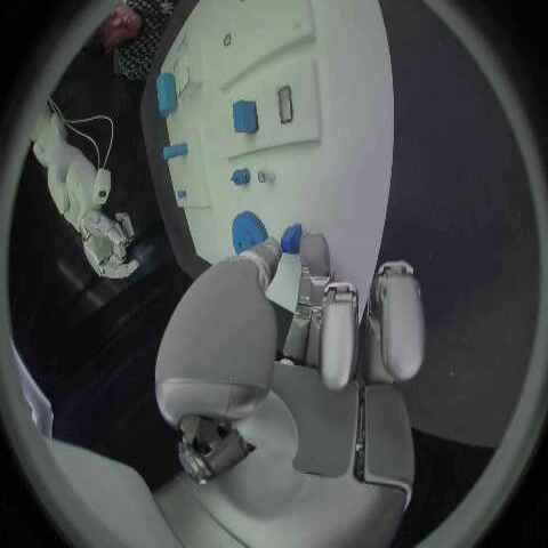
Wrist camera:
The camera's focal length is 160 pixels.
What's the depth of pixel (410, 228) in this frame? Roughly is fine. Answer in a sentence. Pixel (410, 228) sits 84 mm from the camera.
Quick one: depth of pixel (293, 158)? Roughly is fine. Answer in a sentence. The camera's distance to pixel (293, 158) comes out to 117 mm.
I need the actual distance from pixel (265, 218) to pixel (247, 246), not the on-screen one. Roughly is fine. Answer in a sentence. The distance separating pixel (265, 218) and pixel (247, 246) is roughly 34 mm.
